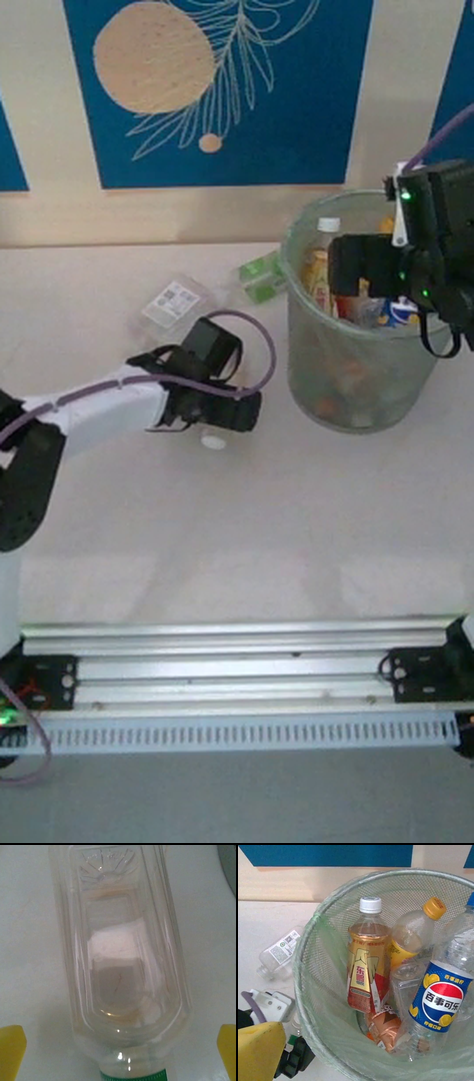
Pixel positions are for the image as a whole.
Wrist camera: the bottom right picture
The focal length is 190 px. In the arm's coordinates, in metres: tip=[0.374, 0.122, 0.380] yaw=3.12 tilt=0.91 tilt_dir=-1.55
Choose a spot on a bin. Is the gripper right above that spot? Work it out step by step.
Bin: pixel (307, 973)
Going straight down, the gripper lands at: (387, 1048)
Gap right in the image ≈ -0.087 m
Gap up in the image ≈ 0.072 m
Image right, in the arm's axes = (cos(yaw), sin(yaw)) = (cos(3.12), sin(3.12)) = (-1.000, 0.022)
Image up, in the arm's axes = (-sin(yaw), cos(yaw)) = (-0.022, -1.000)
Move = gap right * image right + gap up * image up = -0.087 * (-1.000, 0.022) + 0.072 * (-0.022, -1.000) = (0.085, -0.074) m
Target = tip + move = (0.374, 0.122) + (0.085, -0.074) = (0.459, 0.048) m
Distance to move = sqrt(0.085^2 + (-0.074)^2) = 0.113 m
Lined up (within 0.02 m)? 0.113 >= 0.02, so no
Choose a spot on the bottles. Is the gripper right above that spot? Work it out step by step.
Bottles: pixel (442, 997)
Going straight down, the gripper lands at: (387, 1048)
Gap right in the image ≈ 0.067 m
Gap up in the image ≈ 0.051 m
Image right, in the arm's axes = (cos(yaw), sin(yaw)) = (cos(3.12), sin(3.12)) = (-1.000, 0.022)
Image up, in the arm's axes = (-sin(yaw), cos(yaw)) = (-0.022, -1.000)
Move = gap right * image right + gap up * image up = 0.067 * (-1.000, 0.022) + 0.051 * (-0.022, -1.000) = (-0.068, -0.050) m
Target = tip + move = (0.374, 0.122) + (-0.068, -0.050) = (0.306, 0.072) m
Distance to move = sqrt((-0.068)^2 + (-0.050)^2) = 0.084 m
Lined up (within 0.02 m)? 0.084 >= 0.02, so no
